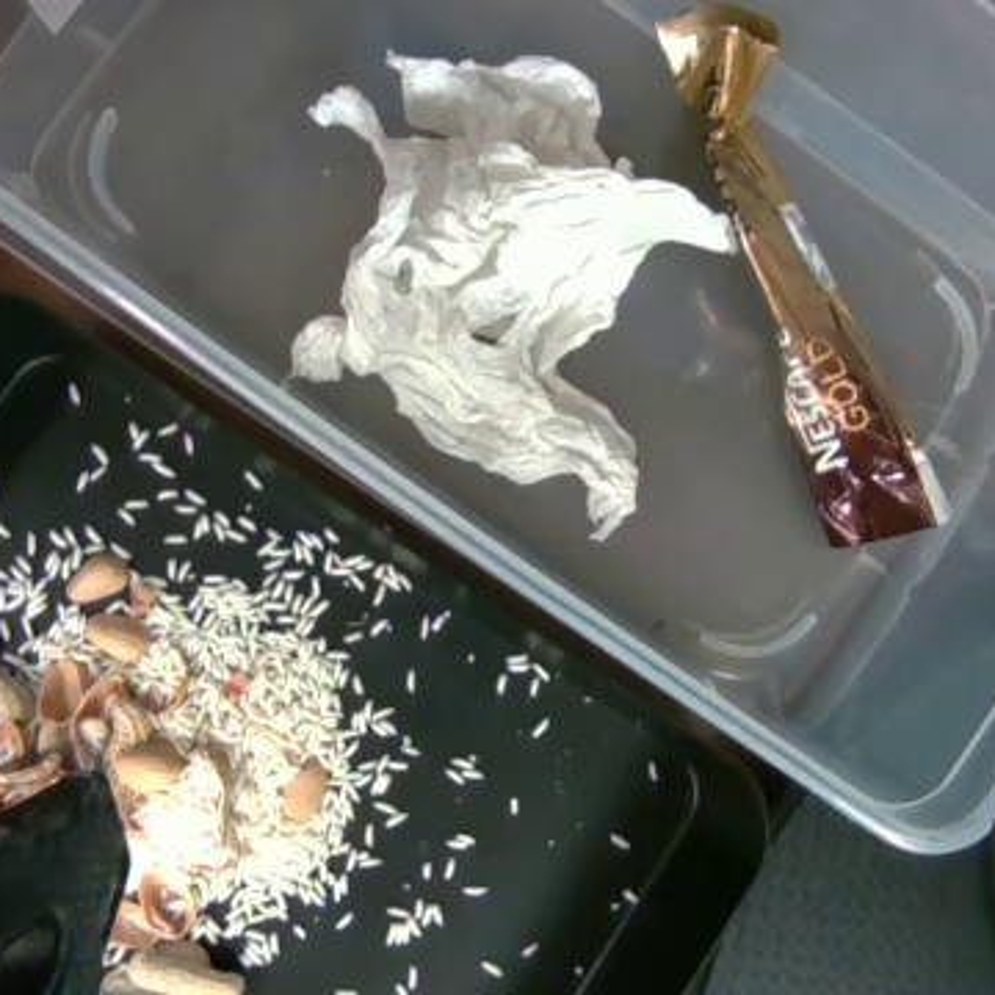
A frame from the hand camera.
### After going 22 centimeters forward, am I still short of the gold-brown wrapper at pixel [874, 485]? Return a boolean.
False

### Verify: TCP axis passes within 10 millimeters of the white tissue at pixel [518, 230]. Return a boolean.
False

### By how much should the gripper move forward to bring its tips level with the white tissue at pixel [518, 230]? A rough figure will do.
Approx. 18 centimeters.

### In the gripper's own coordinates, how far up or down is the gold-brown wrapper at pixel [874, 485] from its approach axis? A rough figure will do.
Shift 4 centimeters down.

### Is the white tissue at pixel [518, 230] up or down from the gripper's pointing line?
Shift up.

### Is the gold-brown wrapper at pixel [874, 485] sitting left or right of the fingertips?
Hmm, right.

